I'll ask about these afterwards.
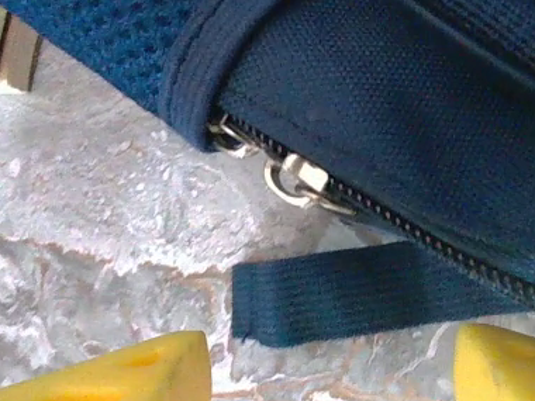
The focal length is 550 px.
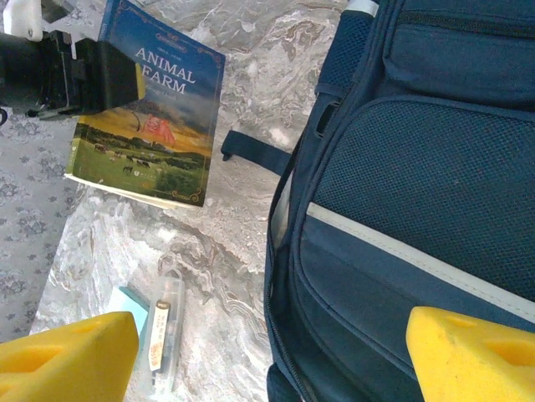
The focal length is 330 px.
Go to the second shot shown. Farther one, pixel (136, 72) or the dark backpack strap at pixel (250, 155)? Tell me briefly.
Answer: The dark backpack strap at pixel (250, 155).
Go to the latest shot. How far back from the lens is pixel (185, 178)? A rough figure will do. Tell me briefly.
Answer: Close to 35 cm.
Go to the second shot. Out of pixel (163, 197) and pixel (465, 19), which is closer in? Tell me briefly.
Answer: Going with pixel (465, 19).
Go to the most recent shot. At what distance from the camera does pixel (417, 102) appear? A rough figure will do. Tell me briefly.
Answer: Roughly 21 cm.
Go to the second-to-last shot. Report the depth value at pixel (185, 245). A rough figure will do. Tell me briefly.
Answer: About 22 cm from the camera.
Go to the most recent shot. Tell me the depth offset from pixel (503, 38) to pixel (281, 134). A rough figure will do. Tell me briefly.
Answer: About 15 cm further away.
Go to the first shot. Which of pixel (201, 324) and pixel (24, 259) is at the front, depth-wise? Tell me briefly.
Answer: Pixel (201, 324), it seems.
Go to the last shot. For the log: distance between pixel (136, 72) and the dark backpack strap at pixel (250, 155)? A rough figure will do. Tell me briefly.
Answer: Just about 13 cm.
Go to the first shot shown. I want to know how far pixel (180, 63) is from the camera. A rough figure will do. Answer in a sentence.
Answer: I'd say 8 cm.
